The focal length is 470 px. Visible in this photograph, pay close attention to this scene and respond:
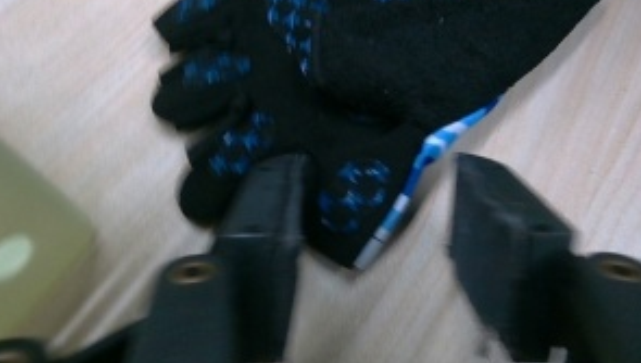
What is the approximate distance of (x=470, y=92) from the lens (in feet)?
0.387

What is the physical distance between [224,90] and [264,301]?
70 millimetres

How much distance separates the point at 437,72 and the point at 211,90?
0.059 meters

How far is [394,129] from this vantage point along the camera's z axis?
115 millimetres

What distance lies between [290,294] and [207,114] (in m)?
0.065

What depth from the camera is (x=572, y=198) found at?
115 millimetres

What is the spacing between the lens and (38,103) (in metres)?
0.131

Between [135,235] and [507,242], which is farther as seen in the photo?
[135,235]

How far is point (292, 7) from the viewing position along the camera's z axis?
0.134 m

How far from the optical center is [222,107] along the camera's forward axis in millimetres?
124

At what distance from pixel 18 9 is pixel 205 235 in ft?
0.333

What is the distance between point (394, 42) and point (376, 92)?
0.058ft

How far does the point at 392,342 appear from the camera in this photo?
103mm

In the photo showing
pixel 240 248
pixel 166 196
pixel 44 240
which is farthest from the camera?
pixel 166 196

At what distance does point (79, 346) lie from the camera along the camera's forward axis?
4.13 inches

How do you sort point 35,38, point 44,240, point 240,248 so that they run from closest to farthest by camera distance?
point 240,248, point 44,240, point 35,38

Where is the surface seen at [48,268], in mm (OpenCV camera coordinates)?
(-58, 18, 103)

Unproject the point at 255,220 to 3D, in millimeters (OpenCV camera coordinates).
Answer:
(-10, 6, 75)

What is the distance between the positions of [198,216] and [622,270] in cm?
8.0

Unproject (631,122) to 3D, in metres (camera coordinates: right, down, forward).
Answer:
(0.084, -0.016, 0.123)

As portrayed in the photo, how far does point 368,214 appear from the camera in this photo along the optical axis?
107 millimetres

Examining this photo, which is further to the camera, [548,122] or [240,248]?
[548,122]

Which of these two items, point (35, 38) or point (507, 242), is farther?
point (35, 38)
